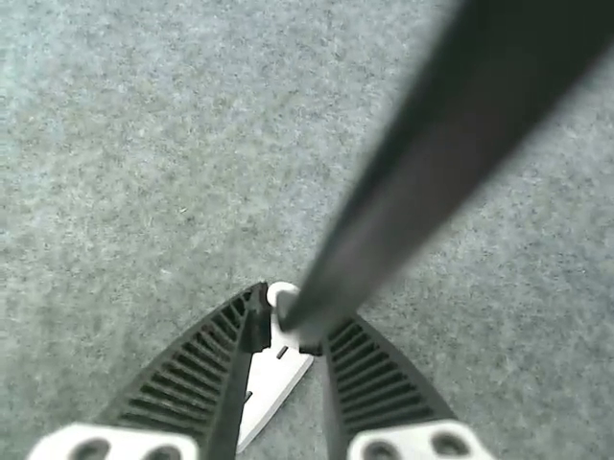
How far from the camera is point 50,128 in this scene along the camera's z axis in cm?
23.5

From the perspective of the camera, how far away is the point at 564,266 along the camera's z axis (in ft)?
0.640

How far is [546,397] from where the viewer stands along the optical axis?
17.8 cm

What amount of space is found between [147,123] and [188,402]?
183 millimetres

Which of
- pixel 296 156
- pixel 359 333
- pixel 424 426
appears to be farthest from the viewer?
pixel 296 156

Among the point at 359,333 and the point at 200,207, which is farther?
the point at 200,207

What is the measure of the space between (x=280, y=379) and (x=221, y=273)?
61 mm

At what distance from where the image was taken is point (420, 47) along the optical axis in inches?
9.43

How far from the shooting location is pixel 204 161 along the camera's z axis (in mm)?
222

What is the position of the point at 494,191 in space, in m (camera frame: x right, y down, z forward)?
(0.092, -0.016, 0.209)

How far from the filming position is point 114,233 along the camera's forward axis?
0.694ft

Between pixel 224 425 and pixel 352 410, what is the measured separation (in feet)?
0.083

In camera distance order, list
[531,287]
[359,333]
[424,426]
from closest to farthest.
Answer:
[424,426], [359,333], [531,287]

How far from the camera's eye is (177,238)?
0.685 ft

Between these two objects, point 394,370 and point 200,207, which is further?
point 200,207

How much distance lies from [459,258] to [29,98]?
0.797ft

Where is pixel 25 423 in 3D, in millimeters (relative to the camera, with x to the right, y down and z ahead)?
(-118, 84, 184)

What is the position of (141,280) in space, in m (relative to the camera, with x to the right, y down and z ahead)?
(-0.075, 0.026, 0.202)

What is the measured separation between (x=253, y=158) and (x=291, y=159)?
19mm

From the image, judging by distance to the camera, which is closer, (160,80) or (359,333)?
(359,333)

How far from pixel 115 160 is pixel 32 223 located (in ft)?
0.165

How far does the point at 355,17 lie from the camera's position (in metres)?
0.248

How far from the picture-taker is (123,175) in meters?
0.222
